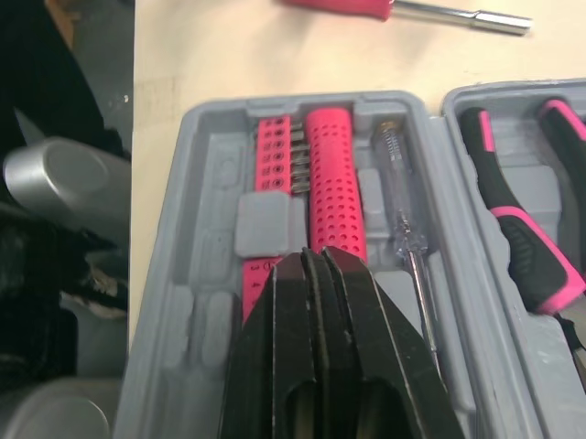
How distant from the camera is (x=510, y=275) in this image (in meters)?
0.13

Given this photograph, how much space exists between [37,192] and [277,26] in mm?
268

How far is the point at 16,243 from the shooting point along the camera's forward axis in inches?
11.91

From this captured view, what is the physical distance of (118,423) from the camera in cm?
11.4

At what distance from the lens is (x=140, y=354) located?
12.5cm

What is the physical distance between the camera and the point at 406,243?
0.475 feet

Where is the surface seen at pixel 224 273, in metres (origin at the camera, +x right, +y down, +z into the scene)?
(-0.029, 0.023, 0.150)

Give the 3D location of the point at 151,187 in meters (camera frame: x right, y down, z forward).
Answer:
(-0.074, -0.016, 0.185)

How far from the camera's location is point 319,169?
160 millimetres

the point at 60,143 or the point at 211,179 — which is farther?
the point at 60,143

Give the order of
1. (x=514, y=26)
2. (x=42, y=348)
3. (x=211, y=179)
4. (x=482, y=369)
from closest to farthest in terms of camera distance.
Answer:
(x=482, y=369), (x=211, y=179), (x=514, y=26), (x=42, y=348)

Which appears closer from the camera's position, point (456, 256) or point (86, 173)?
point (456, 256)

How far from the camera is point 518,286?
0.13 metres

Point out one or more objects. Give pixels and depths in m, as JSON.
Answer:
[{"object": "pink perforated driver handle", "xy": [335, 182], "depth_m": 0.153}]

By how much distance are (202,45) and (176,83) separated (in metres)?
0.04

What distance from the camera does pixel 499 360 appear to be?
0.375ft

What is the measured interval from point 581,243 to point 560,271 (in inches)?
0.94

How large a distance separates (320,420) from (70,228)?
38.4 cm
